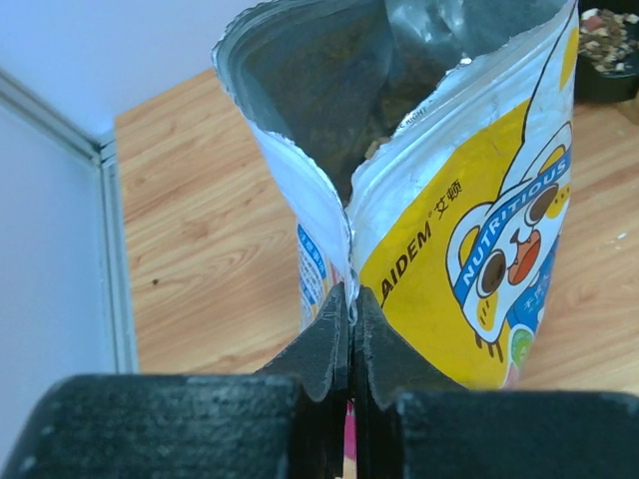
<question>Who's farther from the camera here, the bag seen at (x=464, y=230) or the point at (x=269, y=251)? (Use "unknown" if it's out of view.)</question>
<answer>point at (x=269, y=251)</answer>
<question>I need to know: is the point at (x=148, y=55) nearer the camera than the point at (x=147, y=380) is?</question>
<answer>no</answer>
